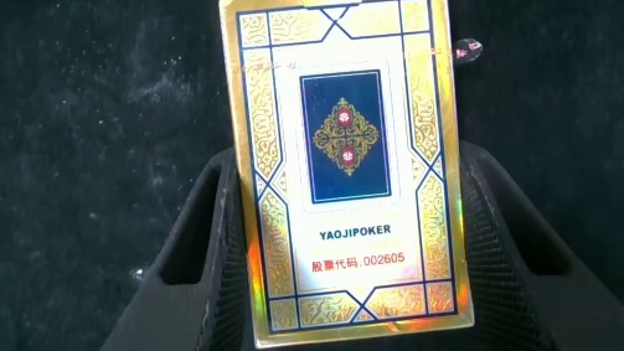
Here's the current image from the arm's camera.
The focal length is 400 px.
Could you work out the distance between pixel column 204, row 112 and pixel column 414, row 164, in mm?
The distance is about 63 millimetres.
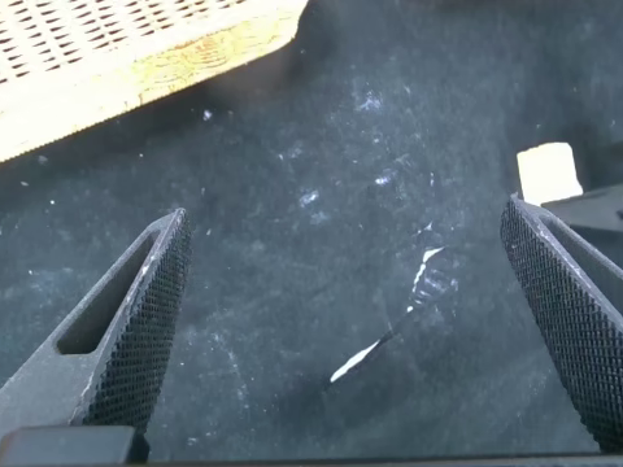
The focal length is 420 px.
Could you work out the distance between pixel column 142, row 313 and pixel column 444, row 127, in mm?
The distance is about 304 millimetres.
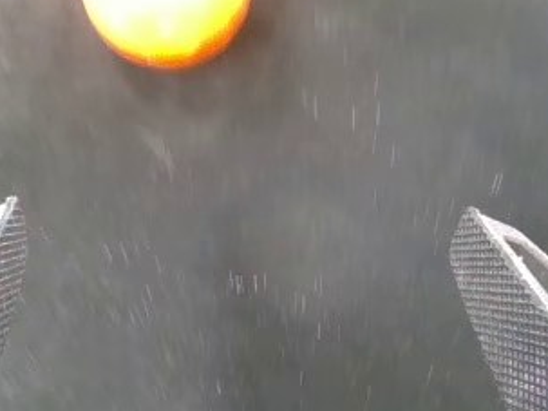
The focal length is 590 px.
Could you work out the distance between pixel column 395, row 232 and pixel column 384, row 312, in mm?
The distance is about 33 millimetres.
